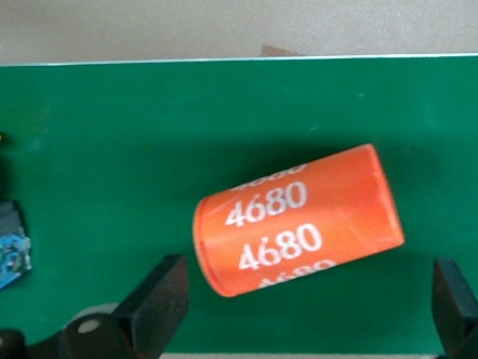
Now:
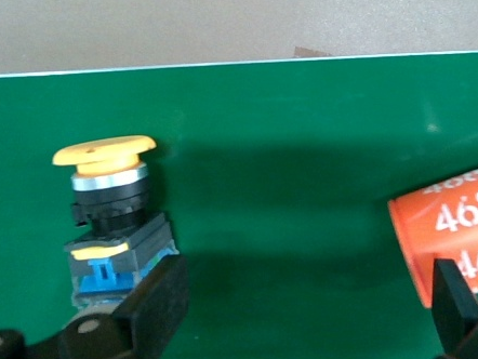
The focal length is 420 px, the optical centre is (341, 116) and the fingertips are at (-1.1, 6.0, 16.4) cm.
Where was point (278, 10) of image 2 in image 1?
[246, 8]
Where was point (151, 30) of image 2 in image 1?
[124, 25]
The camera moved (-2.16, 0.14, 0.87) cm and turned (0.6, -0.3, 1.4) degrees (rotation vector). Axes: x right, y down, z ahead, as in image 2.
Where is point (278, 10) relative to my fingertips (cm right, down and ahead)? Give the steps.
In image 1: (246, 8)
Lens distortion: small
Corrected for the turn = (246, 8) rotated by (-0.6, 0.3, -1.4) degrees = (246, 15)
Shift in x = 246 − 278 = -32 px
Pixels from centre = 246 − 341 = -95 px
Depth = (focal length × move right − pixels from centre × move ahead) ÷ shift = (420 × (-2.16) − (-95) × 0.87) ÷ (-32) = (-907.2 − (-82.65)) ÷ (-32) = -824.55 ÷ (-32) = 25.8 cm
Right of the camera = (x − centre x) × depth ÷ focal length = (278 − 341) × 25.8 ÷ 420 = -3.9 cm
Down from the camera = (y − centre y) × depth ÷ focal length = (10 − 116) × 25.8 ÷ 420 = -6.5 cm
From the fingertips = (right, down, depth) − fingertips = (-3.9, -6.5, 25.8) − (-1.1, 6.0, 16.4) = (-2.8, -12.5, 9.4) cm
Between the fingers? no
